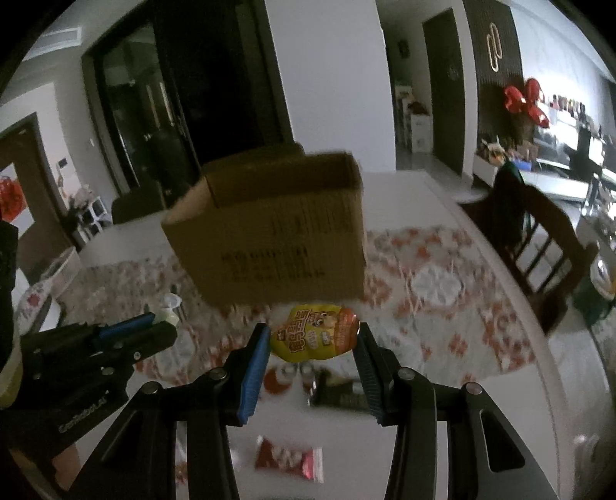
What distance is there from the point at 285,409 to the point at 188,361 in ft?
0.48

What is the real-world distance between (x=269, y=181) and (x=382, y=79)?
3.860 feet

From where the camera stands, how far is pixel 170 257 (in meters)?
0.46

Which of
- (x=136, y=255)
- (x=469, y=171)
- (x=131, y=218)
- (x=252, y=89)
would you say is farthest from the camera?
(x=469, y=171)

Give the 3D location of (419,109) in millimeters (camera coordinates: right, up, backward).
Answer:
(1569, 2275, -2652)

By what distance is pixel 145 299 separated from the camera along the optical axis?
1.208ft

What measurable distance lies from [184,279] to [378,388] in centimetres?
41.4

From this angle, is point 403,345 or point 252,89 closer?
point 403,345

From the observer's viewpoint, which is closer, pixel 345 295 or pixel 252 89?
pixel 345 295

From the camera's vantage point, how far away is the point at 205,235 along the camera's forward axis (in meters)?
0.24

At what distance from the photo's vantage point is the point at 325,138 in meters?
1.23

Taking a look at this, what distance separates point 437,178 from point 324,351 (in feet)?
9.01

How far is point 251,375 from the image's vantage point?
80mm

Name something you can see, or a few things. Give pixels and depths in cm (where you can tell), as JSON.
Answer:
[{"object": "yellow snack pouch", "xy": [314, 333], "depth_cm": 10.9}, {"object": "bench", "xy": [501, 389]}]

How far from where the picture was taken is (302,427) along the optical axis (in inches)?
7.42

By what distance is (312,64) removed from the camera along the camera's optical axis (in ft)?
3.05

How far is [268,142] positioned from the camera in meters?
1.37

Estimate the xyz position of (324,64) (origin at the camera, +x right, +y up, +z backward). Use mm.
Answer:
(69, 1066, -929)
